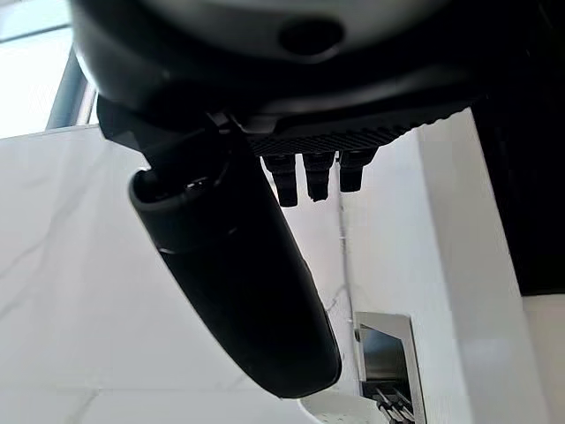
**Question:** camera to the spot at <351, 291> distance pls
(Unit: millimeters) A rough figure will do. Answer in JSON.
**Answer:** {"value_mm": 634}

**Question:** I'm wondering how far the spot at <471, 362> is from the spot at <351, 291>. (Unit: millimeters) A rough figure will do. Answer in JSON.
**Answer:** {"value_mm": 502}

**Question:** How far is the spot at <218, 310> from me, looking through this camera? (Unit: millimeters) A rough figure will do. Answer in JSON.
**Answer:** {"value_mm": 65}

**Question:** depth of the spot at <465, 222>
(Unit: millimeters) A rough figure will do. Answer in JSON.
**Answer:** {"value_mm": 168}

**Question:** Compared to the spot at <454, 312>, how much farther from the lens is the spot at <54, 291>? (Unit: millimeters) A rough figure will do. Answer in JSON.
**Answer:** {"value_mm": 589}

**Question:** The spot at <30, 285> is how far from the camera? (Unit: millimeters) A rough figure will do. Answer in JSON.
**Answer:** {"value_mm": 761}

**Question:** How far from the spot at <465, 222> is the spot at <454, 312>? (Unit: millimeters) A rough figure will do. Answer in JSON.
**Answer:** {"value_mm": 56}

